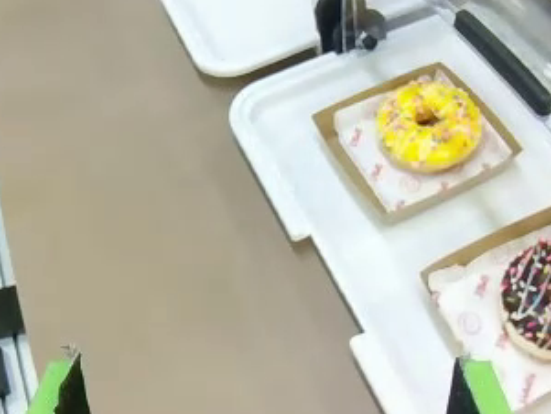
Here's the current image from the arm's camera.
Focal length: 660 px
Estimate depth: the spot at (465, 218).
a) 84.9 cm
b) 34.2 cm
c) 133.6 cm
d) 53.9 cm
d) 53.9 cm
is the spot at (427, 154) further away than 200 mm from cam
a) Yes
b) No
a) Yes
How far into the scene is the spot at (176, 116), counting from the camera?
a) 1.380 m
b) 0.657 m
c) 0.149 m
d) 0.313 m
b) 0.657 m
